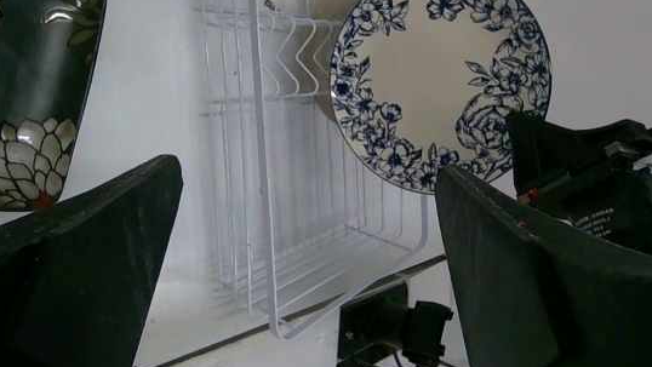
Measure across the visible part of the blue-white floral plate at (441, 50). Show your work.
Physical span ≈ 20.5 cm
Edge pixels: (333, 100), (548, 53)
Span in pixels = sqrt((548 - 333)^2 + (100 - 53)^2) = 220 px
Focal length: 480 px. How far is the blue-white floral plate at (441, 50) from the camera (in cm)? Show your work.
Depth = focal length * physical span / span in pixels = 480 * 20.5 / 220 = 44.7 cm
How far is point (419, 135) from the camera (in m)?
0.474
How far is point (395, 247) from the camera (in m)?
0.820
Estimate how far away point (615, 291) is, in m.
0.057
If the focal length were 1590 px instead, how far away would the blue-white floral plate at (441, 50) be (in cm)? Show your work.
Depth = focal length * physical span / span in pixels = 1590 * 20.5 / 220 = 148.2 cm
